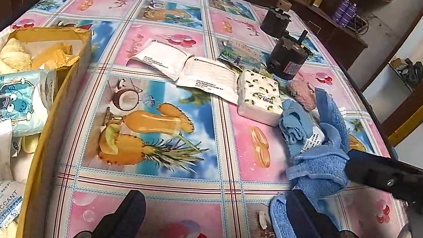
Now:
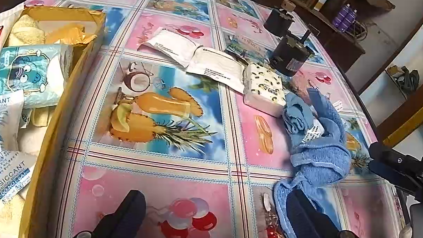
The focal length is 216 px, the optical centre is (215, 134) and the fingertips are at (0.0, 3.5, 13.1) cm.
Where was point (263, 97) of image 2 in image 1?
[258, 106]
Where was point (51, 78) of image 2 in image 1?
[36, 106]
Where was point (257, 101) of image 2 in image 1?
[251, 111]
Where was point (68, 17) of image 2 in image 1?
[55, 37]
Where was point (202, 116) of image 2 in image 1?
[193, 132]
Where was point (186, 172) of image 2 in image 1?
[177, 193]
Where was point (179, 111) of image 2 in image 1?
[168, 128]
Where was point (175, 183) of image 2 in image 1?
[166, 205]
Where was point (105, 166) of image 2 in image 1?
[95, 191]
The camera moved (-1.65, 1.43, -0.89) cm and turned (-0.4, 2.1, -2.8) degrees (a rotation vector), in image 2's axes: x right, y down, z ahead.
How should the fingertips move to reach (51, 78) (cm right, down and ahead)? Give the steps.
Match in image 1: (36, 106)
Lens distortion: too large to triangulate
Estimated depth ~ 13.7 cm
Right of the camera ~ -13.7 cm
Down from the camera ~ -4.7 cm
From the fingertips = (right, down, depth) - fingertips = (-13.7, -4.7, 13.7) - (0.0, 3.5, 13.1) = (-13.7, -8.2, 0.6) cm
Between the fingers? no
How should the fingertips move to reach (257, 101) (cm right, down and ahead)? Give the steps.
Match in image 1: (251, 111)
Lens distortion: small
Corrected for the turn = (251, 111) rotated by (0.4, -2.1, 2.8) degrees = (244, 111)
Disparity in x = 244 - 257 = -13 px
Pixels from centre = 244 - 215 = 29 px
Depth = (focal length * move right - pixels from centre * move ahead) / disparity = (216 * (-1.65) - 29 * (-0.89)) / (-13) = (-356.4 - (-25.81)) / (-13) = -330.59 / (-13) = 25.4 cm
Right of the camera = (x - centre x) * depth / focal length = (257 - 215) * 25.4 / 216 = 4.9 cm
Down from the camera = (y - centre y) * depth / focal length = (101 - 134) * 25.4 / 216 = -3.9 cm
From the fingertips = (right, down, depth) - fingertips = (4.9, -3.9, 25.4) - (0.0, 3.5, 13.1) = (4.9, -7.4, 12.3) cm
Between the fingers? no
